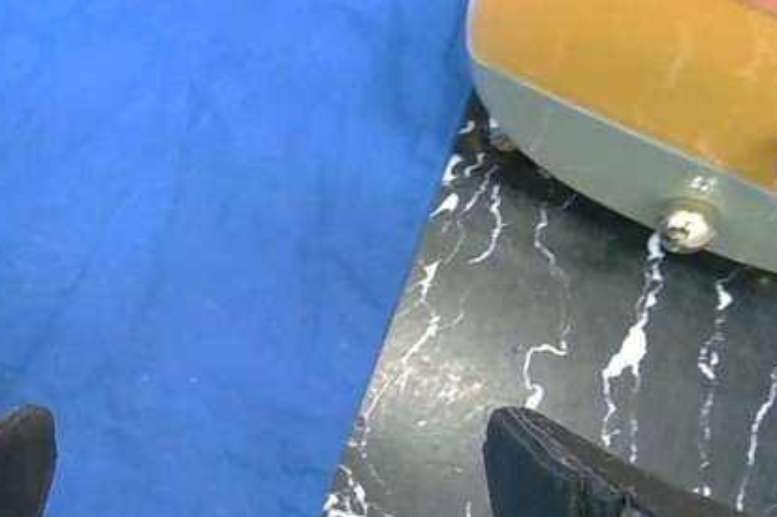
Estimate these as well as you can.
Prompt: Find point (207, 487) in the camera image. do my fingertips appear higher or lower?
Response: The fingertips are higher in the camera image.

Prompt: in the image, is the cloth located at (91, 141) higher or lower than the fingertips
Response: The cloth located at (91, 141) is higher in the image.

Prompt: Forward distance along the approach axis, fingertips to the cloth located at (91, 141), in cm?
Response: The cloth located at (91, 141) is 21.5 cm ahead.

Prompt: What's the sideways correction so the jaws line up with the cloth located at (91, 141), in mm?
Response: Should be 92 mm to the left.

